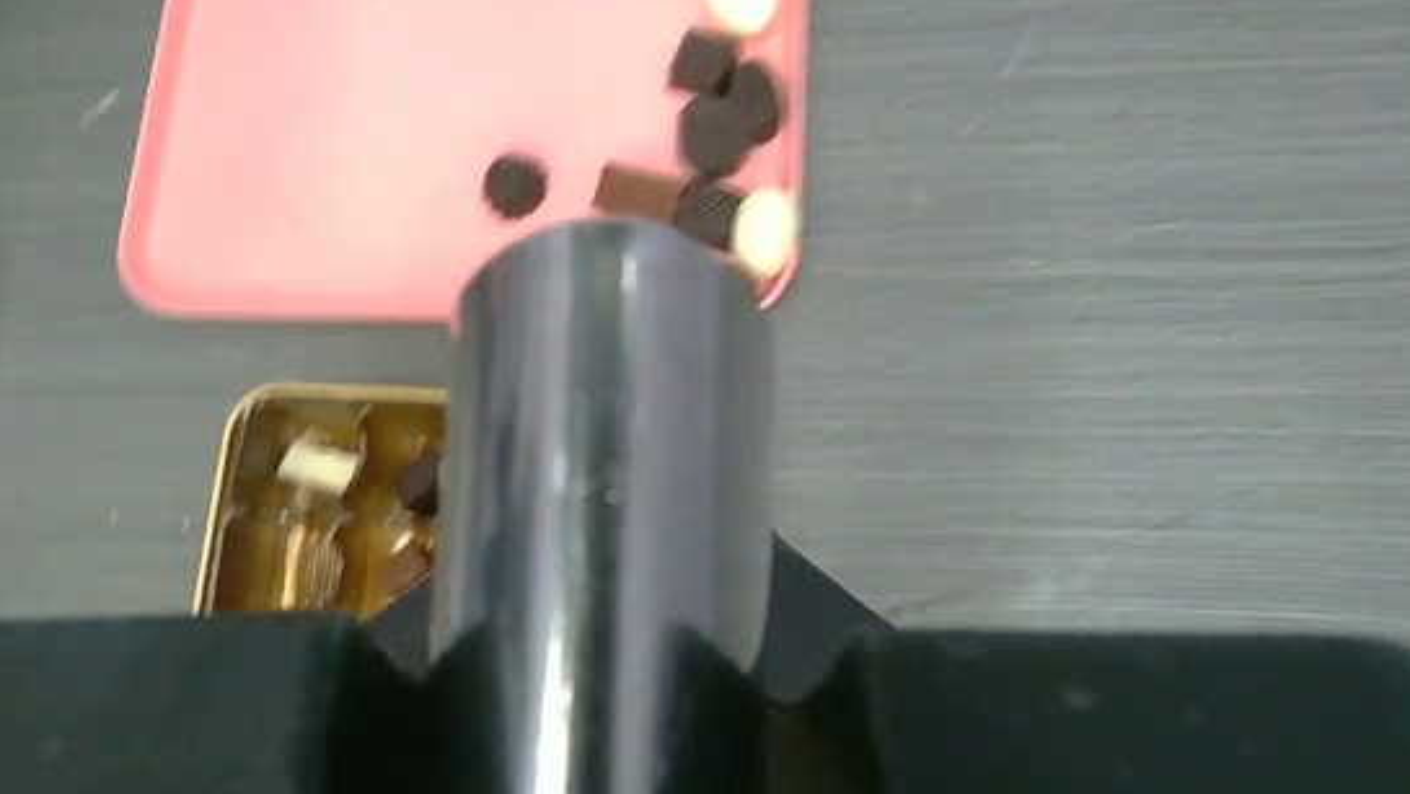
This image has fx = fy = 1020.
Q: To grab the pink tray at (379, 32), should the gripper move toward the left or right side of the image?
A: Left
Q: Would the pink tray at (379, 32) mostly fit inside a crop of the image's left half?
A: Yes
